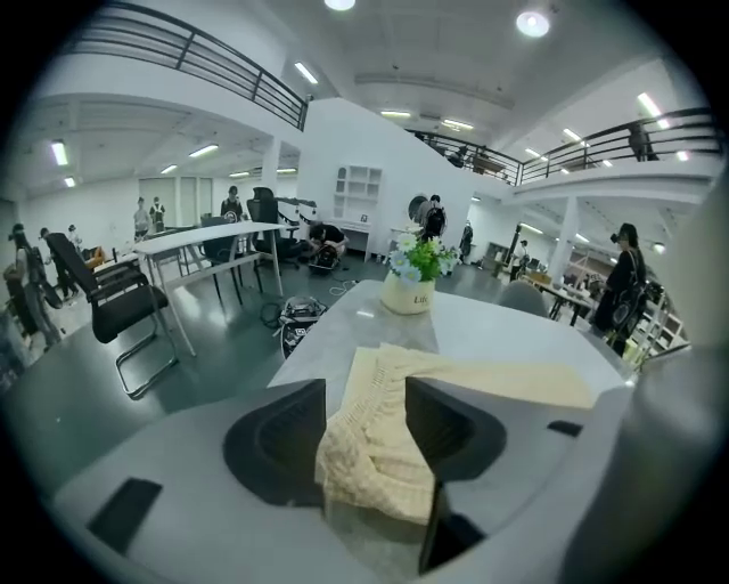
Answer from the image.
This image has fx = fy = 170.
Depth ordering question: pixel x=269, y=305 in front of pixel x=379, y=268 relative to the camera?
yes
Give me the depth of pixel x=273, y=215. Report lengths in meters.
roughly 1.93 m
How far into the scene is pixel x=368, y=169, counting from the camera (meters)?
roughly 3.13 m
depth from camera for pixel x=341, y=241
Report lengths in meters.
roughly 2.89 m
Pixel x=395, y=420 — depth (meters)?
roughly 0.16 m
